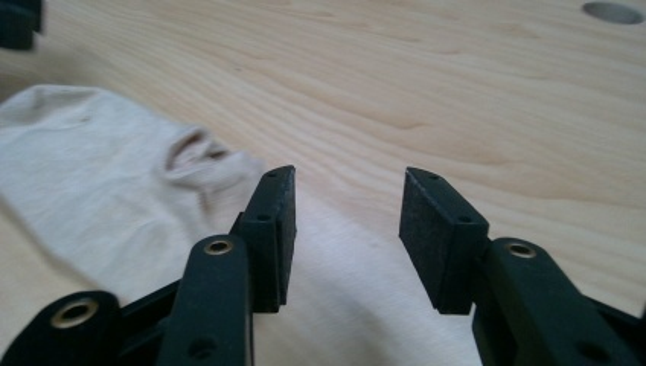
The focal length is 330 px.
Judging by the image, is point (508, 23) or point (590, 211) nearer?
point (590, 211)

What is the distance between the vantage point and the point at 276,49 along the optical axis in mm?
257

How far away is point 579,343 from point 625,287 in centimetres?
12.0

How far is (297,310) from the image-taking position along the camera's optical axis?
128 millimetres

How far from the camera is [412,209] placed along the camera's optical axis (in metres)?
0.095

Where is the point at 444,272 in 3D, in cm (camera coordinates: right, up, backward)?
(2.8, -2.0, -7.6)

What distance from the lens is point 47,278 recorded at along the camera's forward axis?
0.137 m

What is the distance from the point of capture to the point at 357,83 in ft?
0.742

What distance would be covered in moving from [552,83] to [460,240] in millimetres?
215

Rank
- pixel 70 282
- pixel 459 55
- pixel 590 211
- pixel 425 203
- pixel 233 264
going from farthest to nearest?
pixel 459 55, pixel 590 211, pixel 70 282, pixel 425 203, pixel 233 264

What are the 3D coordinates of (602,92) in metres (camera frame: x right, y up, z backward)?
(0.186, 0.061, -0.218)

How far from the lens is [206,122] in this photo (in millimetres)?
200

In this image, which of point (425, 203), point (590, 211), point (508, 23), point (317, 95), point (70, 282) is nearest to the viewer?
point (425, 203)

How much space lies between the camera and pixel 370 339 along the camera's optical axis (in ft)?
0.394

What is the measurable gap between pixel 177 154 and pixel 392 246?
111 millimetres

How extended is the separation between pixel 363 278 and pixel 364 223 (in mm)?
27

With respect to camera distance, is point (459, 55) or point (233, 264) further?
point (459, 55)

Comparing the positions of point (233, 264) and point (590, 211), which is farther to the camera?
point (590, 211)

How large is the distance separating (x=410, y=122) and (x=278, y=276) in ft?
0.489

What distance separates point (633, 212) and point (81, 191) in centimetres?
26.1

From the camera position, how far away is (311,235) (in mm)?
148

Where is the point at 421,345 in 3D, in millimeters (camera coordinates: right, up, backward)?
(36, -58, -118)

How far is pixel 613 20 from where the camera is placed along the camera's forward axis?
287 mm
